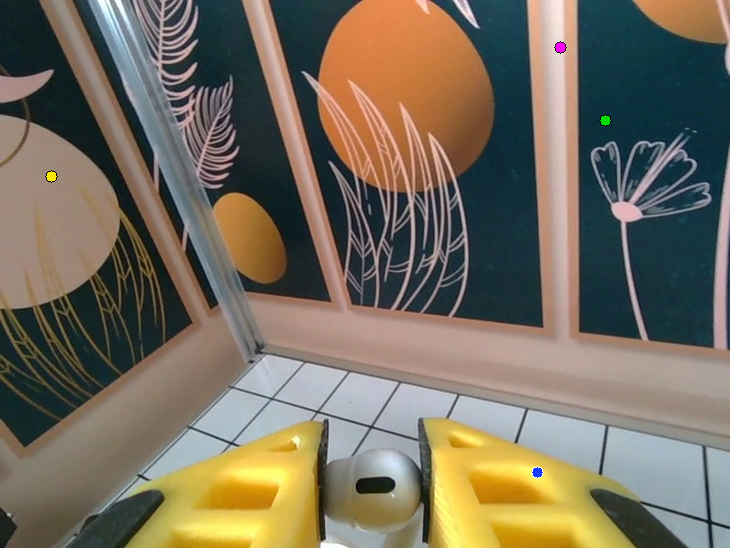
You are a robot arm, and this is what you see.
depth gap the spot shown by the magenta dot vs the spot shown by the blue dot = 36cm.
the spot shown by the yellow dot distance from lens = 63cm.
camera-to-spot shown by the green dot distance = 44cm.
